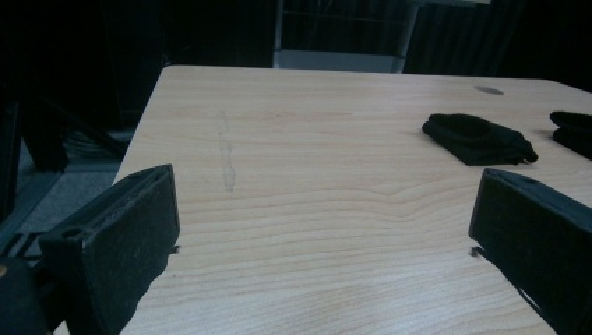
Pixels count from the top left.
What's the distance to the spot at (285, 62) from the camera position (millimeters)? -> Approximately 1600 mm.
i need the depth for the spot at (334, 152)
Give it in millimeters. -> Maybe 287 mm.
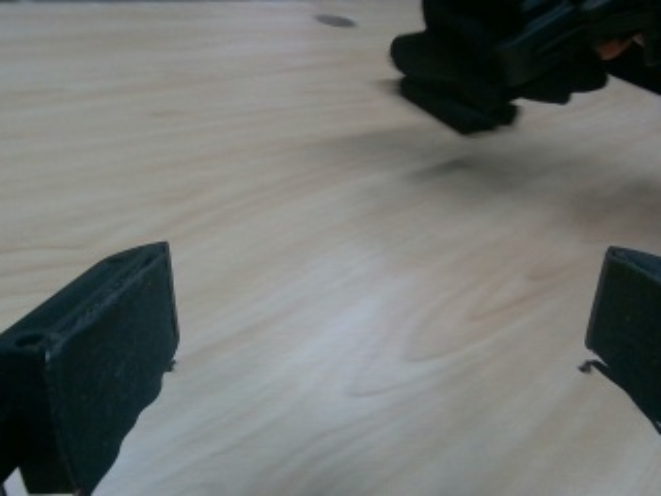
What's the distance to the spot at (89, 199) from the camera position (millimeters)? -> Approximately 219 mm.
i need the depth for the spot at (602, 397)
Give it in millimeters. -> Maybe 173 mm.
